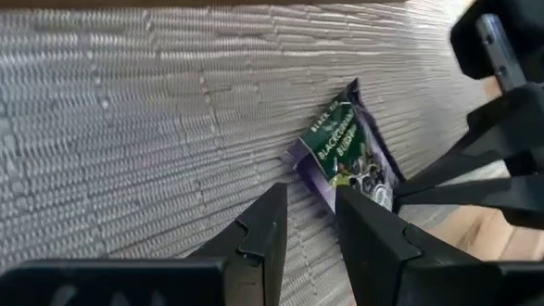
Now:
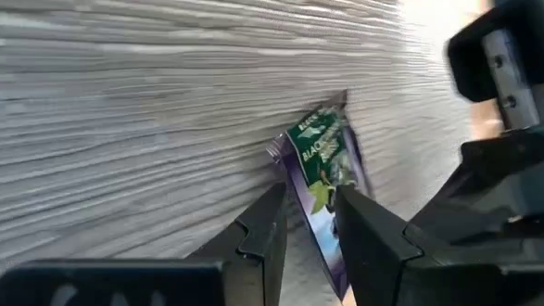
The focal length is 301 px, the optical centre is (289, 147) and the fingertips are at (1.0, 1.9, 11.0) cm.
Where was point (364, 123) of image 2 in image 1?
[383, 116]
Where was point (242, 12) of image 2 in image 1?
[269, 21]
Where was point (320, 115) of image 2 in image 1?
[332, 112]
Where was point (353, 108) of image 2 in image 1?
[371, 102]
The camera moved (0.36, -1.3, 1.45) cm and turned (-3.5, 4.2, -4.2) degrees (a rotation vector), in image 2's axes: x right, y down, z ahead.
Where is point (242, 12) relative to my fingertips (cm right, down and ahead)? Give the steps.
In image 1: (269, 21)
Lens distortion: small
Without the rotation = (269, 21) rotated by (3.5, -4.2, 4.2) degrees = (256, -4)
Disparity in y = -4 − 12 = -16 px
Pixels from centre = -4 − 147 = -151 px
Depth = (focal length × move down − pixels from centre × move ahead) ÷ disparity = (301 × (-1.3) − (-151) × 1.45) ÷ (-16) = (-391.3 − (-218.95)) ÷ (-16) = -172.35 ÷ (-16) = 10.8 cm
Right of the camera = (x − centre x) × depth ÷ focal length = (242 − 289) × 10.8 ÷ 301 = -1.7 cm
Down from the camera = (y − centre y) × depth ÷ focal length = (12 − 147) × 10.8 ÷ 301 = -4.8 cm
Offset = (right, down, depth) − fingertips = (-1.7, -4.8, 10.8) − (1.0, 1.9, 11.0) = (-2.7, -6.7, -0.2) cm
Between the fingers? no
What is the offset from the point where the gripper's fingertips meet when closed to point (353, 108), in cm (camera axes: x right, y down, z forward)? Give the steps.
In image 1: (371, 102)
Lens distortion: small
Without the rotation = (371, 102) rotated by (3.5, -4.2, 4.2) degrees = (352, 89)
Disparity in y = 89 − 108 = -19 px
Pixels from centre = 89 − 147 = -58 px
Depth = (focal length × move down − pixels from centre × move ahead) ÷ disparity = (301 × (-1.3) − (-58) × 1.45) ÷ (-19) = (-391.3 − (-84.1)) ÷ (-19) = -307.2 ÷ (-19) = 16.2 cm
Right of the camera = (x − centre x) × depth ÷ focal length = (353 − 289) × 16.2 ÷ 301 = 3.4 cm
Down from the camera = (y − centre y) × depth ÷ focal length = (108 − 147) × 16.2 ÷ 301 = -2.1 cm
Offset = (right, down, depth) − fingertips = (3.4, -2.1, 16.2) − (1.0, 1.9, 11.0) = (2.4, -4.0, 5.2) cm
Between the fingers? no
